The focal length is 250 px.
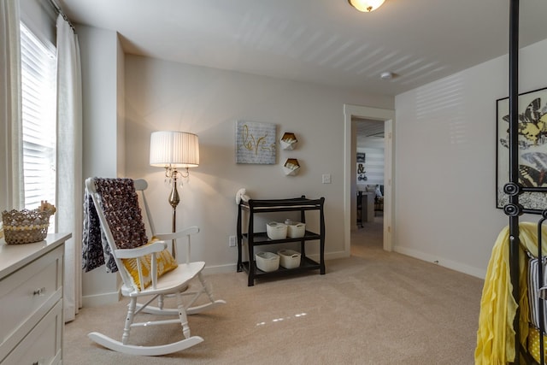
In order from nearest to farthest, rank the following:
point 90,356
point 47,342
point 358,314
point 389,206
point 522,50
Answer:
point 47,342, point 90,356, point 358,314, point 522,50, point 389,206

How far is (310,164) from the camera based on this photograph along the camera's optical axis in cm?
325

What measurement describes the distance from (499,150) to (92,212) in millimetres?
3603

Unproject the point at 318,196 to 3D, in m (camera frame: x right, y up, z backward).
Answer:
(0.59, -0.18, -3.29)

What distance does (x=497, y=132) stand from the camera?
2.57 m

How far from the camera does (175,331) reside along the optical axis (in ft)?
5.67

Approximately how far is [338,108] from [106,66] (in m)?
2.62

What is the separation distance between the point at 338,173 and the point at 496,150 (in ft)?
5.37

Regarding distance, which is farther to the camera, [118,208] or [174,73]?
[174,73]

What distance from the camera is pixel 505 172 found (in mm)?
2504

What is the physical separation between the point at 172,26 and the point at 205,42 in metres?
0.31

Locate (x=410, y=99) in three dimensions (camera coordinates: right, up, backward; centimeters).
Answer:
(190, 115, -348)

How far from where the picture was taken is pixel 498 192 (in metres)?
2.56

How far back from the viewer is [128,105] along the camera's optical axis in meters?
2.48

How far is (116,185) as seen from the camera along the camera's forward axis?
174 cm

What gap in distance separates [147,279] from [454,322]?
2.15 m

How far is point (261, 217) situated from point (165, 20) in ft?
6.88

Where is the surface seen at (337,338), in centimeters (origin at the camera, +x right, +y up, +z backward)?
(42, -102, -165)

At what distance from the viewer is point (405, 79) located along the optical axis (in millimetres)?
3080

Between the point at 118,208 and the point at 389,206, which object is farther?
the point at 389,206

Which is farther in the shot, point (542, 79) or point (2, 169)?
point (542, 79)

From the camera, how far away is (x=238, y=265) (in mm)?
2861

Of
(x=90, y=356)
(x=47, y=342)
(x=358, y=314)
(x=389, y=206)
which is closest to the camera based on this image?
(x=47, y=342)
